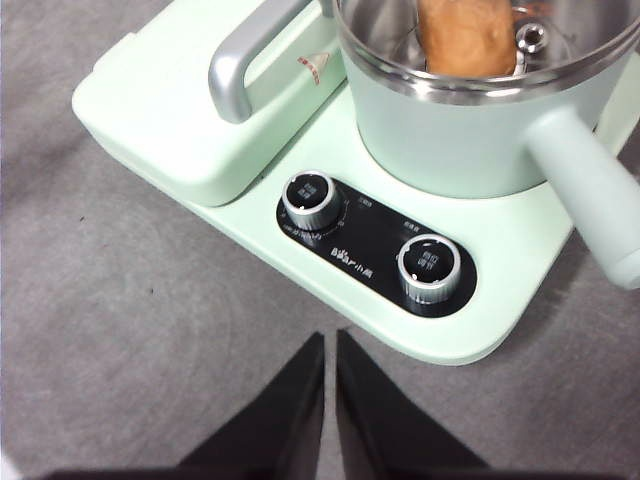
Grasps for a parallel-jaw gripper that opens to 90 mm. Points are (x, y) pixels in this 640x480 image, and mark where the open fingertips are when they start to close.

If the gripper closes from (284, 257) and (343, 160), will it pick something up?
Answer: No

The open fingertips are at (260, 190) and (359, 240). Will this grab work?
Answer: Yes

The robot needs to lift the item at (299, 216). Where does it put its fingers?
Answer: [[275, 171], [353, 247]]

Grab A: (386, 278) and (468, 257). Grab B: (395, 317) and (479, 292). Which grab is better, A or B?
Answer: A

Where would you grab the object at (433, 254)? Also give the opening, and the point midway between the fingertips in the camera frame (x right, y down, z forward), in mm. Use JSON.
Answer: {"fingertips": [[380, 271], [479, 276]], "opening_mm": 54, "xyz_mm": [56, 20, 252]}

